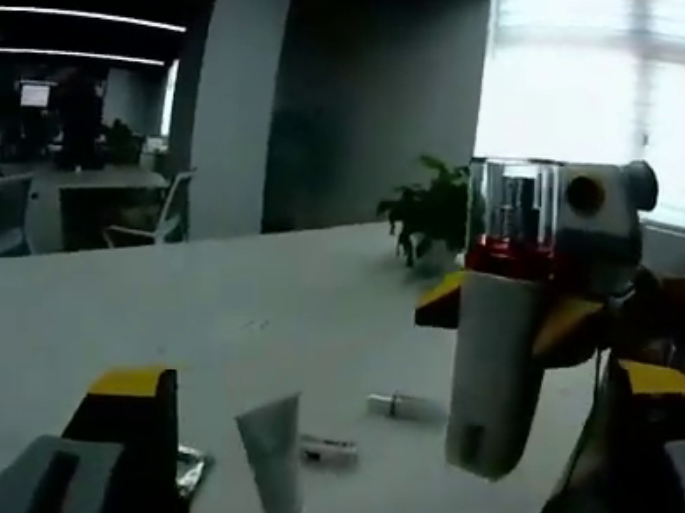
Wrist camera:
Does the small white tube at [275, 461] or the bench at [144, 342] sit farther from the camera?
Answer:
The bench
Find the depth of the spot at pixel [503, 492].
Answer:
35.6 centimeters
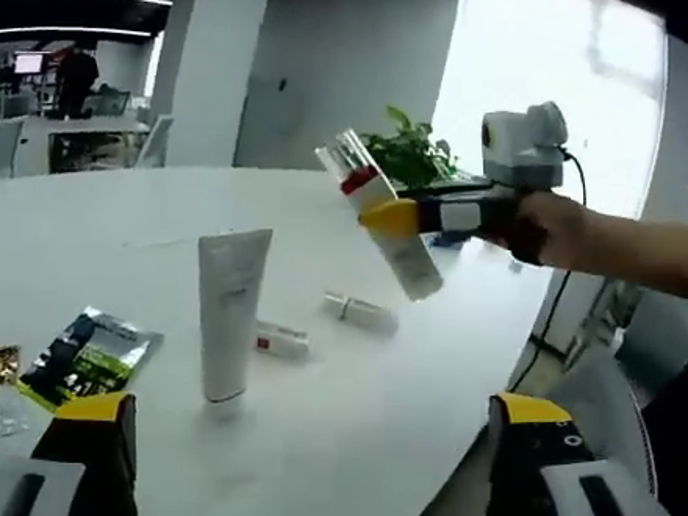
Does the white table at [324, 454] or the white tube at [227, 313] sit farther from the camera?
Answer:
The white table
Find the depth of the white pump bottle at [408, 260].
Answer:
28.4 centimeters
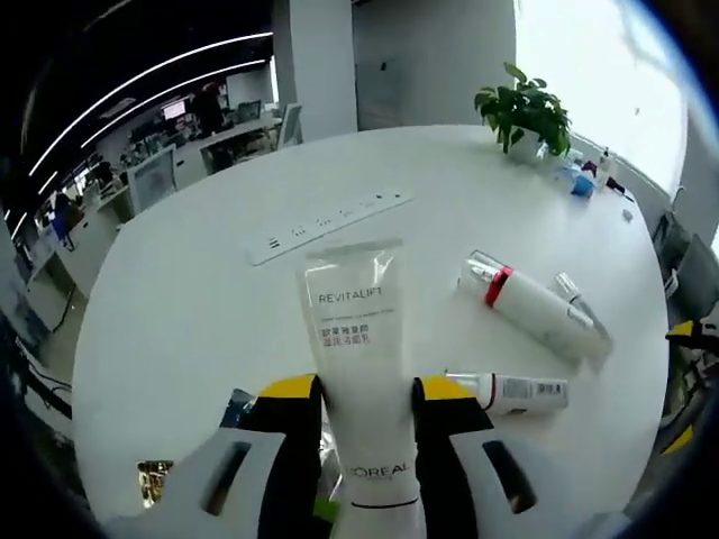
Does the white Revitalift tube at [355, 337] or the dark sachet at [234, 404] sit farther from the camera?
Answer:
The dark sachet
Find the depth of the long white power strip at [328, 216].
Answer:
37.3 centimeters
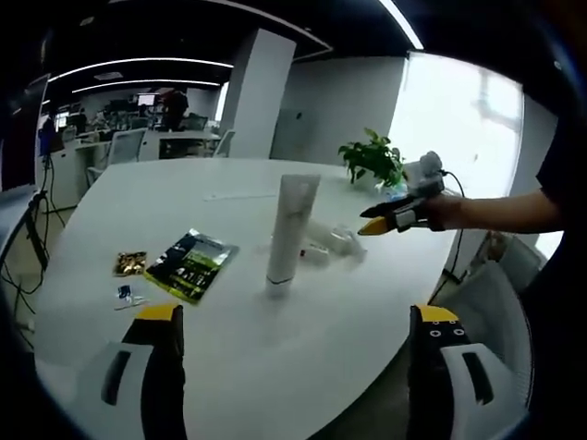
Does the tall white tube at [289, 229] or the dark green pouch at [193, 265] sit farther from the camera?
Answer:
The dark green pouch
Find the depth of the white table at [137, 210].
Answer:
39.5 centimeters
